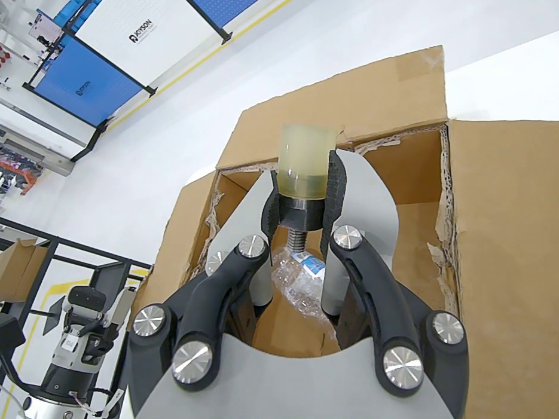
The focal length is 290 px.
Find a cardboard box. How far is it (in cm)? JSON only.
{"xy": [11, 276], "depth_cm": 96.5}
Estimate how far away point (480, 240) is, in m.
0.192
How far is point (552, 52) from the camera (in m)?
0.371
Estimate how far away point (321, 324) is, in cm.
35.8
